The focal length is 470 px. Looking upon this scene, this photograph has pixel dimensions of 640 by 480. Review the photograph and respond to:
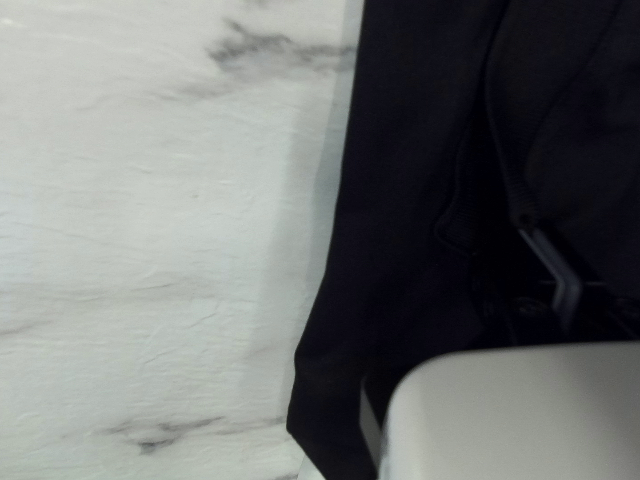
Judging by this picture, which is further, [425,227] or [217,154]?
[425,227]

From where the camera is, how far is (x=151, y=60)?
0.127 m

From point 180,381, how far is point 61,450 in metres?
0.060

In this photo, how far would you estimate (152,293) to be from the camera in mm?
169

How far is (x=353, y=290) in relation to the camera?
0.178 m

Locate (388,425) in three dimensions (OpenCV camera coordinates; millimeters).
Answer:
(11, 30, 75)

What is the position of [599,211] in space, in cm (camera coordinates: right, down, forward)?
(11.6, -1.2, 19.2)

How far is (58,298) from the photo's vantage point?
6.32 inches

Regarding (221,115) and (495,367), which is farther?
(221,115)

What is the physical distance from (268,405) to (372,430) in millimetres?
135

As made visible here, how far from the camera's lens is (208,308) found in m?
0.179

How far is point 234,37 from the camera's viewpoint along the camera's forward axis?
12.9cm

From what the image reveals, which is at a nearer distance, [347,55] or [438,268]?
[347,55]

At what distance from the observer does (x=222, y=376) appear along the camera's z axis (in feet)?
0.660

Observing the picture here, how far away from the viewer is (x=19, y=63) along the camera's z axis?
12.0 cm

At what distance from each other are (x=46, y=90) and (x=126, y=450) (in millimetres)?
160

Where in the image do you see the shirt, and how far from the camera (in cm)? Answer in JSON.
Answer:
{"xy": [411, 223], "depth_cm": 16.9}

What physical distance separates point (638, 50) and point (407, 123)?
84 millimetres
